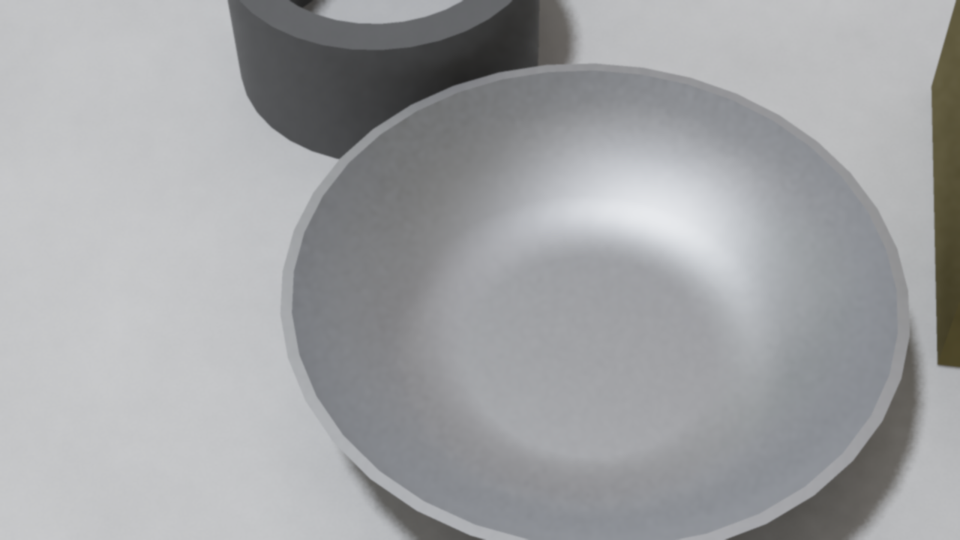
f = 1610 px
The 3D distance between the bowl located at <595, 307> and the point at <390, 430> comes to 75 millimetres.
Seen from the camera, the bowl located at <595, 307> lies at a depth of 458 millimetres.
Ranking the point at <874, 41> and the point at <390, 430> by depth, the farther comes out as the point at <874, 41>.
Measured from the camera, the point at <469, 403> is 438 millimetres away.
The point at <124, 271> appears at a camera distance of 474 millimetres.
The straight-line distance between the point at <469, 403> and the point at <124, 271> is 114 millimetres.
